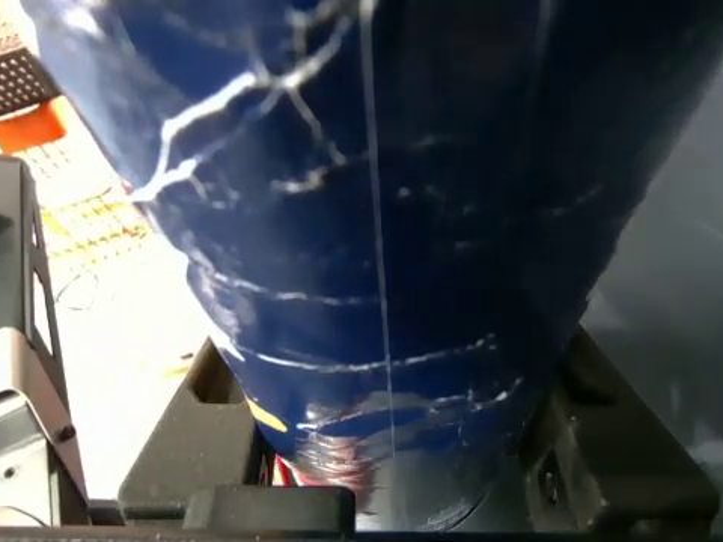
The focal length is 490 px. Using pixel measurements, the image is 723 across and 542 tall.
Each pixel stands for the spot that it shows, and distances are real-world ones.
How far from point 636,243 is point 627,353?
0.053 meters

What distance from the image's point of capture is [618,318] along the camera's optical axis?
0.195 metres

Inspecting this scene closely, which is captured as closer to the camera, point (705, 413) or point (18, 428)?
point (705, 413)

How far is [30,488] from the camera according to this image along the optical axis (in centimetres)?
28.2

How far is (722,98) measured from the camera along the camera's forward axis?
0.824 feet

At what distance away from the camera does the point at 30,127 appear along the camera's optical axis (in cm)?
55.7

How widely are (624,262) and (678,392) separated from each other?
0.185 ft

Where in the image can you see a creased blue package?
[372, 196]

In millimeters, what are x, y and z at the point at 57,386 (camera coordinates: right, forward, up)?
(-215, 344, -82)

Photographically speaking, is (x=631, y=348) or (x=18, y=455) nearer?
(x=631, y=348)

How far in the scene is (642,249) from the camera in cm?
20.9

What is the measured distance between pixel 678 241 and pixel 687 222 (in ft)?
0.041

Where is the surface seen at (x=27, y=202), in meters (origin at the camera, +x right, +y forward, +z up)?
(-0.288, 0.418, 0.059)

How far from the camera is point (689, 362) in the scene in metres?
0.180

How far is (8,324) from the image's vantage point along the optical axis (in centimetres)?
33.8

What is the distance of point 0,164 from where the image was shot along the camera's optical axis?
43.7cm

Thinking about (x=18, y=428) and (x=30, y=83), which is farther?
(x=30, y=83)

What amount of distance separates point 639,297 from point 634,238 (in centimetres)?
3.0
